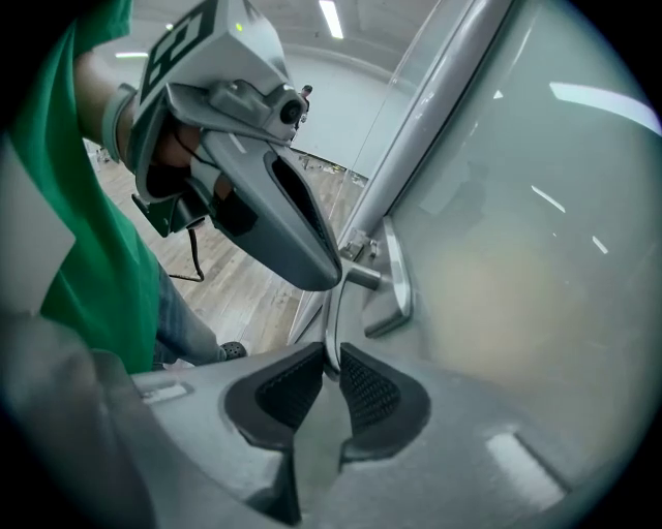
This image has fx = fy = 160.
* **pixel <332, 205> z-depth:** 244.4 centimeters.
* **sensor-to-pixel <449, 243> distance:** 11.1 centimeters.
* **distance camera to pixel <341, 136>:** 323.1 centimeters.
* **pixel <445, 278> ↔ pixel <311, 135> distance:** 448.2 centimeters.
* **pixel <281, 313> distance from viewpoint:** 109.0 centimeters.
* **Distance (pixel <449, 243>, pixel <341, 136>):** 442.5 centimeters.
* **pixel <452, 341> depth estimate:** 7.8 centimeters.
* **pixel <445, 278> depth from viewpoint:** 10.5 centimeters.
